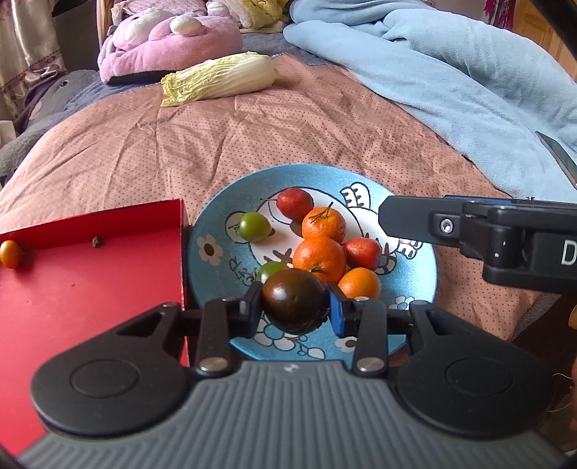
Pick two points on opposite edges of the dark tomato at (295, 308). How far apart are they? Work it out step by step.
True span ≈ 3.1 cm
Opposite edges: (295, 268), (295, 333)
Span in pixels = 333 − 268 = 65 px
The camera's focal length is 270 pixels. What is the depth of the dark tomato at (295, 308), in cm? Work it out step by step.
Distance = focal length × true span / span in pixels = 270 × 3.1 / 65 = 12.9 cm
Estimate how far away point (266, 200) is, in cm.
26.2
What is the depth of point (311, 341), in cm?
17.8
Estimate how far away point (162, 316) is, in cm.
8.0
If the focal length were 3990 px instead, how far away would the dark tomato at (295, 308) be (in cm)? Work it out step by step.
Distance = focal length × true span / span in pixels = 3990 × 3.1 / 65 = 190.3 cm
